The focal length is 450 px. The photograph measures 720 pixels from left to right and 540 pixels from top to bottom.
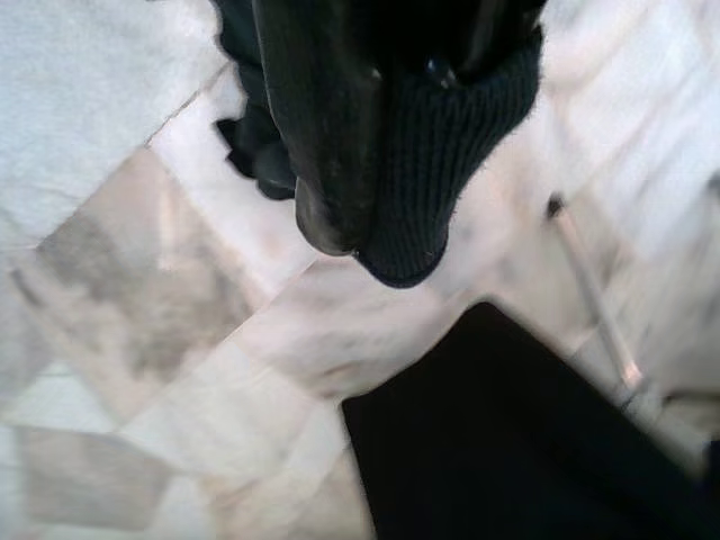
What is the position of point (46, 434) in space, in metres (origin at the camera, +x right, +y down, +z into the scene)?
(-0.558, 0.288, 0.801)

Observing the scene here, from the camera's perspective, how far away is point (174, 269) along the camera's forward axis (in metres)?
0.705

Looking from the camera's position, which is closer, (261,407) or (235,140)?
(235,140)

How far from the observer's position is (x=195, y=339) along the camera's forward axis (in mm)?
766

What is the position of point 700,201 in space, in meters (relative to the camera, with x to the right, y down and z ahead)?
(0.654, -0.137, 0.861)

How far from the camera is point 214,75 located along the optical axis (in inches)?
23.96

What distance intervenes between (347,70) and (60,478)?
103.6 centimetres

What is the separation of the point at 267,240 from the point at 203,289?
13.3 cm

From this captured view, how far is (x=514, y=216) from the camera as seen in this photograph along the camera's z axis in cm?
79.2

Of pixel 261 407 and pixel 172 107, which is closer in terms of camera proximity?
pixel 172 107

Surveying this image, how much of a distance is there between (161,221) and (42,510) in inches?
25.40

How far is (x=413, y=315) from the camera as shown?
2.748ft

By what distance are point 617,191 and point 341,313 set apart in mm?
545

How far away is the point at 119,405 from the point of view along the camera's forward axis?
0.799m

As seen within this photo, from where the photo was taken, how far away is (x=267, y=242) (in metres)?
0.717

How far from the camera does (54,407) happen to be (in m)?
0.781

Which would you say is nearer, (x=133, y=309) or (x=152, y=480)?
(x=133, y=309)

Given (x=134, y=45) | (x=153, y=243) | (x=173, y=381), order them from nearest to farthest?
(x=134, y=45) < (x=153, y=243) < (x=173, y=381)

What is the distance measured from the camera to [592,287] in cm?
71.7

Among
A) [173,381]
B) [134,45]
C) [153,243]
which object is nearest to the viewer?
[134,45]

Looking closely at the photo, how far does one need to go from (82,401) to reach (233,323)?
0.303 metres

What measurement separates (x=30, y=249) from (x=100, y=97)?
24.4 cm

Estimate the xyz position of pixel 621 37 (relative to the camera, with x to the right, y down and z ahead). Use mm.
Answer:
(410, -369, 703)
